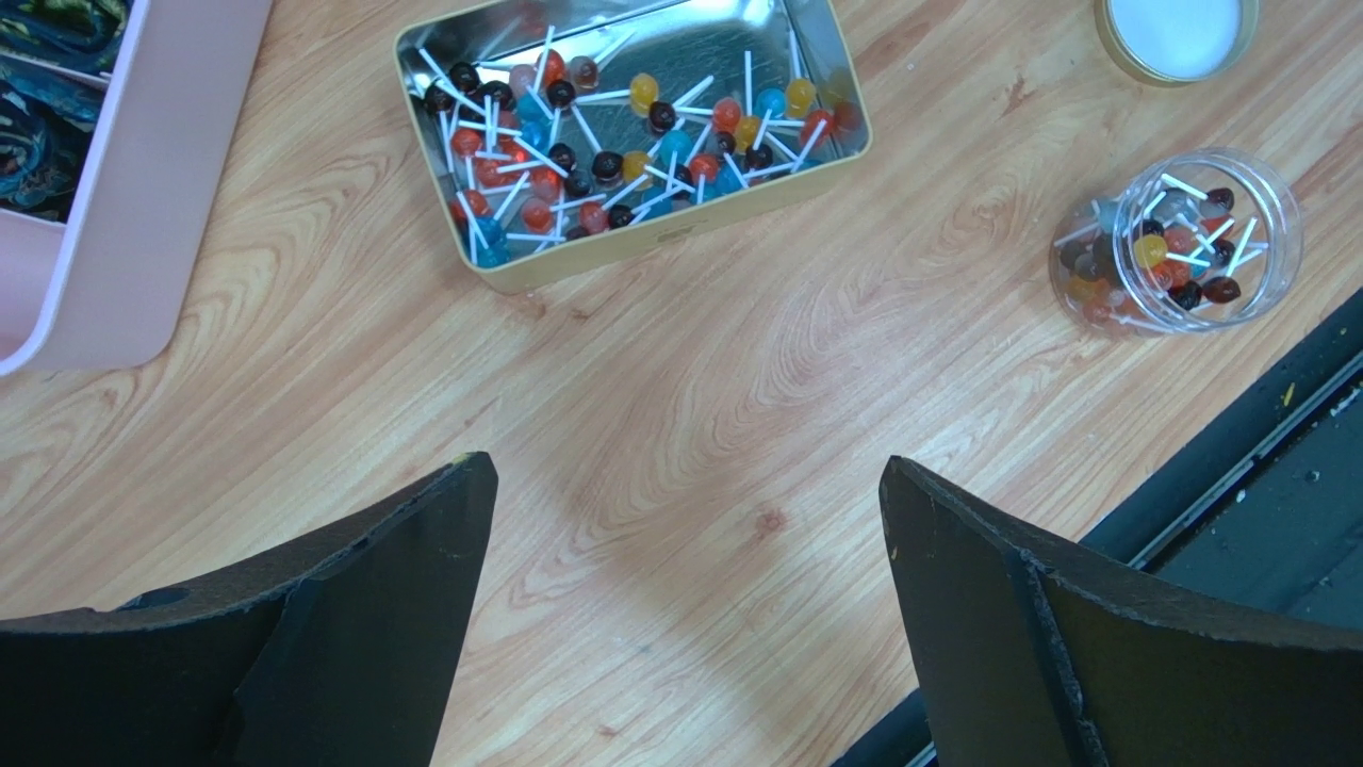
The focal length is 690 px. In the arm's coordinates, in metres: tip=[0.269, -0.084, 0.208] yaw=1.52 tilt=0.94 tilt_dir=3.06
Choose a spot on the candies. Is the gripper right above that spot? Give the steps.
Candies: at (608, 166)
Going straight down, the gripper lands at: (673, 453)
Gap right in the image ≈ -0.033 m
Gap up in the image ≈ 0.139 m
Image right, in the arm's axes = (cos(yaw), sin(yaw)) = (cos(1.52), sin(1.52)) = (0.051, 0.999)
Image up, in the arm's axes = (-sin(yaw), cos(yaw)) = (-0.999, 0.051)
Move = gap right * image right + gap up * image up = -0.033 * (0.051, 0.999) + 0.139 * (-0.999, 0.051) = (-0.141, -0.026) m
Target = tip + move = (0.269, -0.084) + (-0.141, -0.026) = (0.128, -0.110) m
Length of the move = sqrt((-0.141)^2 + (-0.026)^2) = 0.143 m
Lined up (within 0.02 m)? 0.143 >= 0.02, so no
